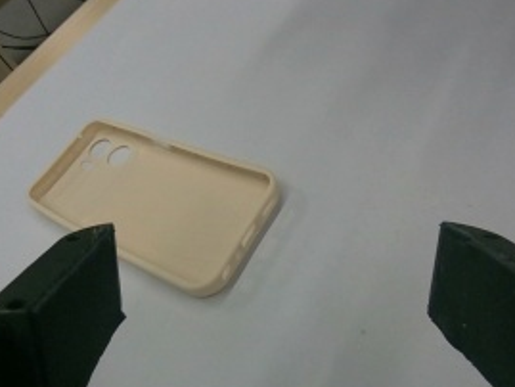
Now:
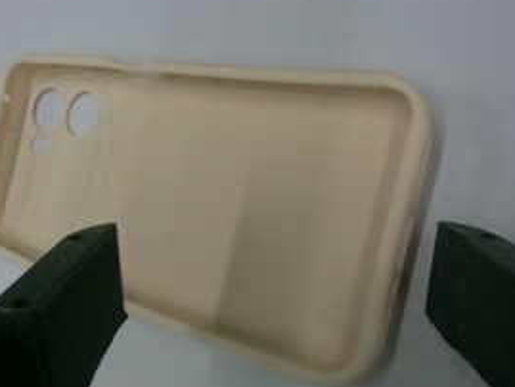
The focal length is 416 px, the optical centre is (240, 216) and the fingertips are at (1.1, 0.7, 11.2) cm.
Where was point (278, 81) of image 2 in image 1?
[223, 161]
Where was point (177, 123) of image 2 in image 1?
[168, 171]
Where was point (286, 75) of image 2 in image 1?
[227, 160]
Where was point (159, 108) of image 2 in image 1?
[162, 162]
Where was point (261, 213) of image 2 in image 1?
[193, 220]
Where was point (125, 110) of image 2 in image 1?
[143, 160]
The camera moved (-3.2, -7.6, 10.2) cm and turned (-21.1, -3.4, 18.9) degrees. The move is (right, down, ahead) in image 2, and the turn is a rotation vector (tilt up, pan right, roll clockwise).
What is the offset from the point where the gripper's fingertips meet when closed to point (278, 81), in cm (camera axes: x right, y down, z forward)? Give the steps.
Match in image 1: (223, 161)
Lens distortion: small
Corrected for the turn = (223, 161) rotated by (21.1, 3.4, -18.9) degrees = (201, -2)
Disparity in y = -2 − 81 = -83 px
Pixels from centre = -2 − 216 = -218 px
Depth = (focal length × move down − pixels from centre × move ahead) / disparity = (416 × (-7.6) − (-218) × 10.2) / (-83) = (-3161.6 − (-2223.6)) / (-83) = -938 / (-83) = 11.3 cm
Right of the camera = (x − centre x) × depth / focal length = (278 − 240) × 11.3 / 416 = 1.0 cm
Down from the camera = (y − centre y) × depth / focal length = (81 − 216) × 11.3 / 416 = -3.7 cm
Offset = (right, down, depth) − fingertips = (1.0, -3.7, 11.3) − (1.1, 0.7, 11.2) = (-0.1, -4.4, 0.1) cm
If I closed now, would that point be between the fingertips? no
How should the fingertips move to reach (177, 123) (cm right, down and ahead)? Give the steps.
Match in image 1: (168, 171)
Lens distortion: small
Corrected for the turn = (168, 171) rotated by (21.1, 3.4, -18.9) degrees = (148, 32)
Disparity in y = 32 − 123 = -91 px
Pixels from centre = 32 − 216 = -184 px
Depth = (focal length × move down − pixels from centre × move ahead) / disparity = (416 × (-7.6) − (-184) × 10.2) / (-91) = (-3161.6 − (-1876.8)) / (-91) = -1284.8 / (-91) = 14.1 cm
Right of the camera = (x − centre x) × depth / focal length = (177 − 240) × 14.1 / 416 = -2.1 cm
Down from the camera = (y − centre y) × depth / focal length = (123 − 216) × 14.1 / 416 = -3.2 cm
Offset = (right, down, depth) − fingertips = (-2.1, -3.2, 14.1) − (1.1, 0.7, 11.2) = (-3.2, -3.9, 2.9) cm
If I closed now, would that point be between the fingertips? no
